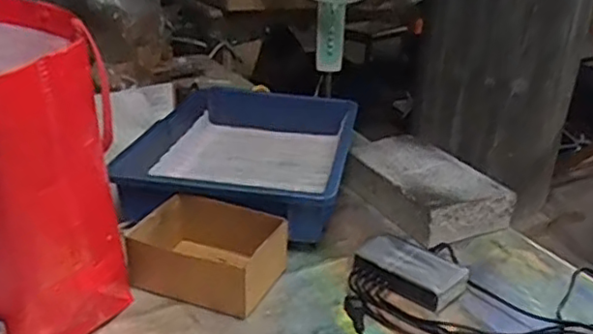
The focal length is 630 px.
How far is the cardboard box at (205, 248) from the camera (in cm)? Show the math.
Edge pixels: (128, 231), (282, 274)
Real size ≈ 18.9 cm
Size in the image = √((282 - 128)² + (274 - 231)²) = 160 px
Depth = focal length × real size / size in the image = 630 × 18.9 / 160 = 74.4 cm
